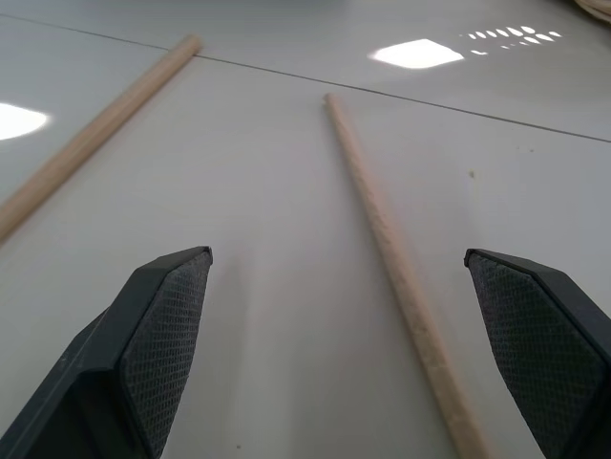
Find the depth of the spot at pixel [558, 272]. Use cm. About 7.4 centimeters from the camera.
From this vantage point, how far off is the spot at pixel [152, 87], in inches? Close to 7.1 inches.
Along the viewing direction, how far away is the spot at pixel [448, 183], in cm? Its depth is about 15.2 centimeters.
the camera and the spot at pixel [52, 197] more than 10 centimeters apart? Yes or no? yes
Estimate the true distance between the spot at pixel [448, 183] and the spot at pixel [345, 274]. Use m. Approximately 0.063 meters.
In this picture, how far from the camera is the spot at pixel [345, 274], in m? Somewhere near 0.123 meters.
